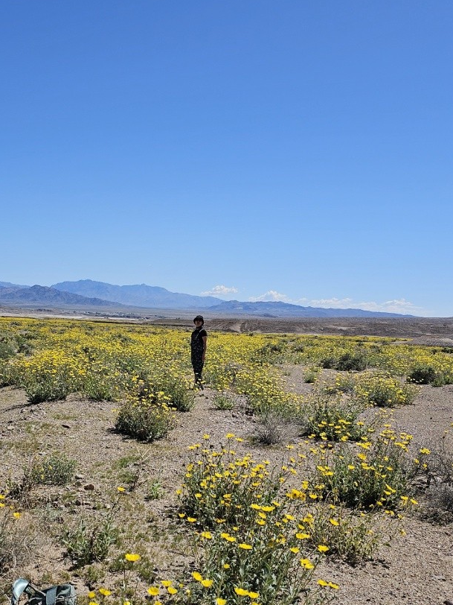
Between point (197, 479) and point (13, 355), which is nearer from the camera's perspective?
point (197, 479)

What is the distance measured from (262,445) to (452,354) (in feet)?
112

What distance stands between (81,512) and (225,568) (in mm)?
2257

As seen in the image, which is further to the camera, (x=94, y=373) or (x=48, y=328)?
(x=48, y=328)

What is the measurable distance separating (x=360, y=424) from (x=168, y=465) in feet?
14.0

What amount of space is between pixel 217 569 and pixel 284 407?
763 cm

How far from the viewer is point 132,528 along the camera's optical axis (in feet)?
17.8

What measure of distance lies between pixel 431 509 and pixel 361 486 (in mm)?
1029

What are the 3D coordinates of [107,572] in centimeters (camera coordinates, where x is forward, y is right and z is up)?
(445, -114, -261)

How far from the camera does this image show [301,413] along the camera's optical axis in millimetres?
11664

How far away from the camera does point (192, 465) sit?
6491 millimetres

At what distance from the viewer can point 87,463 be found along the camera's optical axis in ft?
24.7

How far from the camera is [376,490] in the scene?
7.01m

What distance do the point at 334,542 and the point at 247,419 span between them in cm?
613

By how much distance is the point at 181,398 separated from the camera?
38.3 ft

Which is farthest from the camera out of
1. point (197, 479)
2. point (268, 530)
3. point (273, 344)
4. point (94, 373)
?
point (273, 344)

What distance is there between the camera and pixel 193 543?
205 inches

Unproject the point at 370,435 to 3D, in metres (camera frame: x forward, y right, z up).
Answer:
(10.75, 3.05, -2.90)

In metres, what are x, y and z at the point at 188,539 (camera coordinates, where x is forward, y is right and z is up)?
(5.32, -0.42, -2.67)

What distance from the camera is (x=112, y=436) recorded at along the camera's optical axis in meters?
9.20

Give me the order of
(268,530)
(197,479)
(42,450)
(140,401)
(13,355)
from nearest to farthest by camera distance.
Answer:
(268,530)
(197,479)
(42,450)
(140,401)
(13,355)

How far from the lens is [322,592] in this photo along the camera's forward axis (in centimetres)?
464
